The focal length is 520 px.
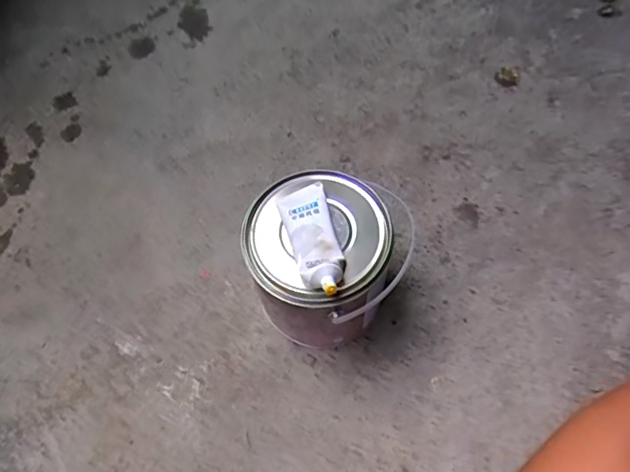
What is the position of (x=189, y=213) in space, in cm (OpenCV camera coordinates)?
(-18.2, -3.3, 74.7)

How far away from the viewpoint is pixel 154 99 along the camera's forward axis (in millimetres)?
840

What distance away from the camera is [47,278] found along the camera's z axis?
27.81 inches

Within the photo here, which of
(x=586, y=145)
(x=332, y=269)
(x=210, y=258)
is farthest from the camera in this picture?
(x=586, y=145)

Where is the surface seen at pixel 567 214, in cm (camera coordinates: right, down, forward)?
(35.6, -3.0, 72.6)

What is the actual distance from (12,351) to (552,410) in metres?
0.67

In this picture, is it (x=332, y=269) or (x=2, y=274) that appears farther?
(x=2, y=274)

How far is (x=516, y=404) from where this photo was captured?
2.001 ft

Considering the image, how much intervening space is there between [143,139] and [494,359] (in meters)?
0.60

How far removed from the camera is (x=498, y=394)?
2.017 feet

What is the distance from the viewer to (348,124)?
799mm

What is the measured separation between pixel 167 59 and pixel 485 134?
21.30 inches

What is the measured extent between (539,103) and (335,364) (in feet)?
1.76

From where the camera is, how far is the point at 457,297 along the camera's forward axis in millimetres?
671

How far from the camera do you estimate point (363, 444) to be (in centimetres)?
59.0

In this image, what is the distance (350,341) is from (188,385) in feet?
0.68

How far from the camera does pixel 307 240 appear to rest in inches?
19.88

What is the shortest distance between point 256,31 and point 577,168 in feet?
1.88

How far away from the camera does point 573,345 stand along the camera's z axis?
2.100 ft

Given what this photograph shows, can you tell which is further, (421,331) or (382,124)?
(382,124)

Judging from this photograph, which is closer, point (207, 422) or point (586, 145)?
point (207, 422)

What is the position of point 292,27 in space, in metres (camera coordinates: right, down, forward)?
(-0.039, -0.356, 0.883)

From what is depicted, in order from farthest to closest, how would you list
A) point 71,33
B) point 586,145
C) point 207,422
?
1. point 71,33
2. point 586,145
3. point 207,422
